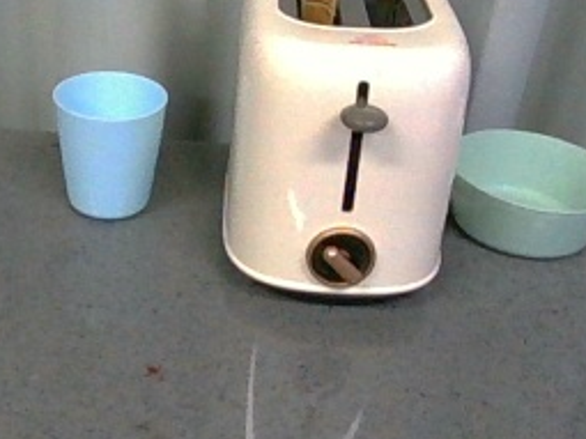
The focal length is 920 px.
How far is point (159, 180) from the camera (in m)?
0.711
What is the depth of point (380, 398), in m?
0.497
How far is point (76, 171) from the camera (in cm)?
62.9
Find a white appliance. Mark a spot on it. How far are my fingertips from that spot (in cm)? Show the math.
Where the fingertips would meet: pixel (251, 425), depth ~ 10.2 cm
White appliance: pixel (348, 104), depth ~ 48.3 cm
Forward = object depth - fingertip depth = 48.3 - 10.2 = 38.1 cm
Right of the fingertips ~ 8.4 cm
Down from the fingertips ~ -8.9 cm
Total distance = sqrt(forward**2 + right**2 + down**2) = sqrt(38.1**2 + 8.4**2 + (-8.9)**2) = 40.0 cm
